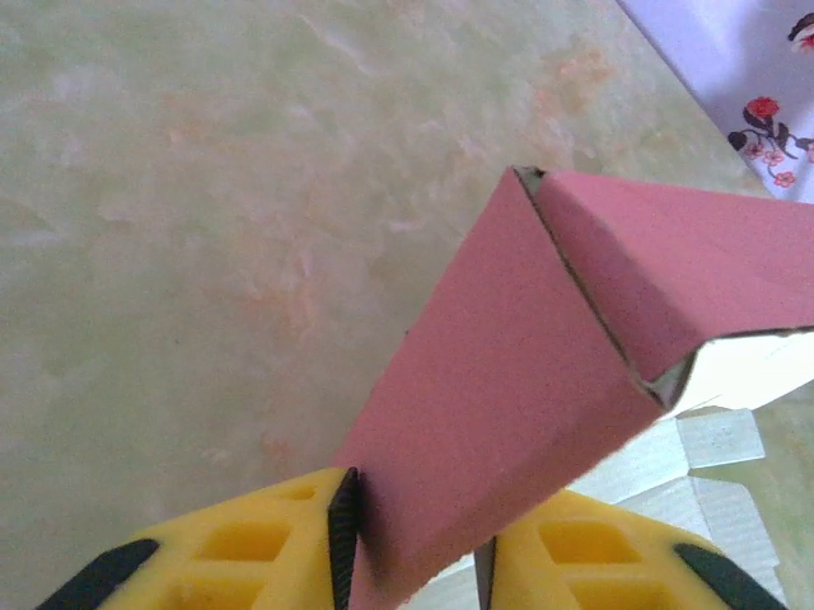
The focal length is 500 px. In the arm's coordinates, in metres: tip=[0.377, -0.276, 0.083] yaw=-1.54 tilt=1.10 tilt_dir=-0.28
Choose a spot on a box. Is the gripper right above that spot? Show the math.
Box: at (509, 381)
Spot straight below the gripper: (412, 460)
Offset right in the picture ≈ -0.009 m (measured in the arm's xy plane; from this camera angle, the point appears right of the landing spot)
Offset up in the picture ≈ 0.002 m
Picture right, in the arm's axes = (cos(yaw), sin(yaw)) = (cos(-1.54), sin(-1.54)) = (0.031, -1.000)
Picture up, in the arm's axes = (-sin(yaw), cos(yaw)) = (1.000, 0.031)
Move = offset right · picture right + offset up · picture up = -0.009 · (0.031, -1.000) + 0.002 · (1.000, 0.031) = (0.002, 0.009) m
Goal = tip + move = (0.377, -0.276) + (0.002, 0.009) = (0.379, -0.267) m
Length of the move = √(0.002² + 0.009²) = 0.009 m
Lined up (within 0.02 m)? 0.009 < 0.02, so yes
